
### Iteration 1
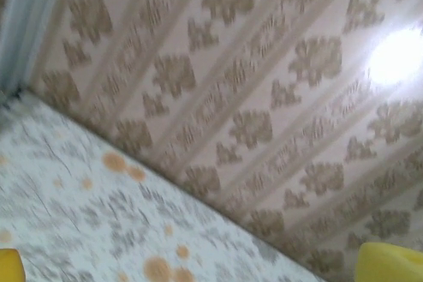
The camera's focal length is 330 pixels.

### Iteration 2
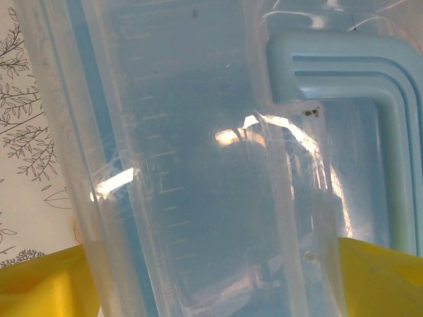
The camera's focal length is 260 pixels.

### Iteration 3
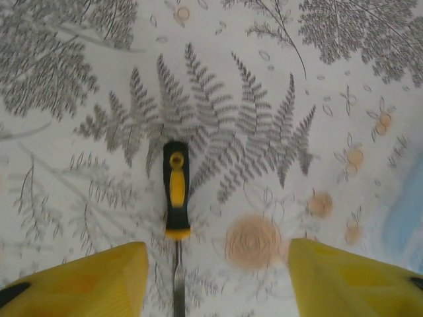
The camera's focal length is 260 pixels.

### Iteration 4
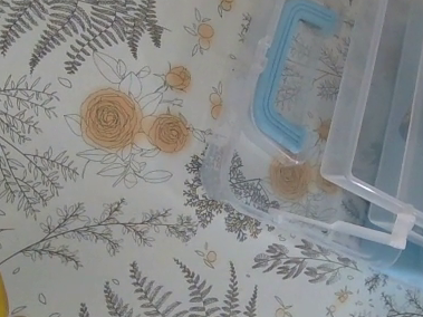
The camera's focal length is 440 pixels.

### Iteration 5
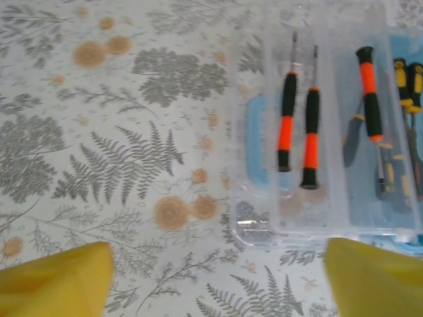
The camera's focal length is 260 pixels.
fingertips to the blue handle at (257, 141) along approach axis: 25.0 cm
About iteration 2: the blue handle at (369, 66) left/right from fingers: right 12.4 cm
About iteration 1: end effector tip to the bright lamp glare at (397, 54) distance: 42.8 cm
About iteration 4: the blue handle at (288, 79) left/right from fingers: right 5.8 cm
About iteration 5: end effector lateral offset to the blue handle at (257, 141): right 5.5 cm
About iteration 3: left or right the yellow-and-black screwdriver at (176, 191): left
